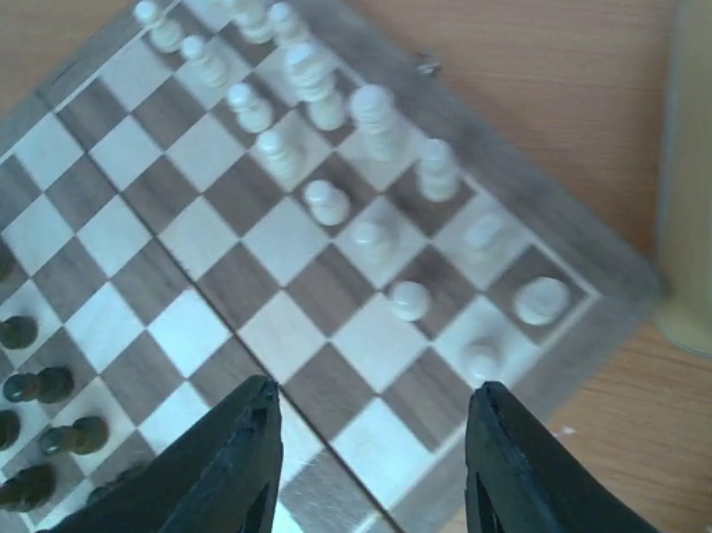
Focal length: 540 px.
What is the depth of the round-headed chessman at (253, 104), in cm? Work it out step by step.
True span ≈ 1.6 cm
Opposite edges: (236, 114), (265, 98)
Span in the image = √((265 − 236)² + (114 − 98)²) = 33 px
Distance from the camera = focal length × true span / span in the image = 540 × 1.6 / 33 = 26.2 cm
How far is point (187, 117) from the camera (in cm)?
26.5
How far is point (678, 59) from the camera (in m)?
0.25
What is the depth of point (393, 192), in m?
0.24
